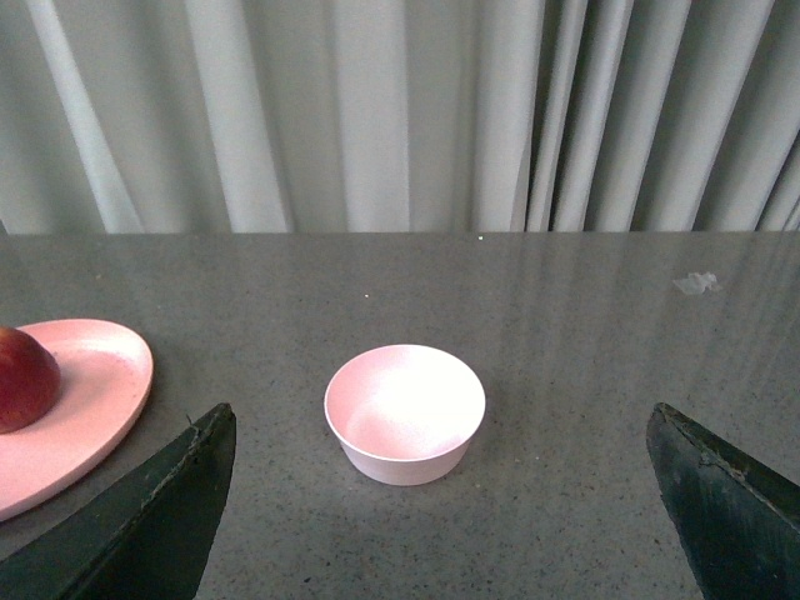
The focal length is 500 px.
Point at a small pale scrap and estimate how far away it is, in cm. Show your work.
Location: (696, 283)
Edges: (673, 283), (718, 283)
Size in pixels = 718 − 673 = 45 px
True size ≈ 5.6 cm
Distance = focal length × true size ÷ size in pixels = 500 × 5.6 ÷ 45 = 62.2 cm
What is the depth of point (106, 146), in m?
0.653
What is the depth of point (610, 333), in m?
0.521
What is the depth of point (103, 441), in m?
0.370
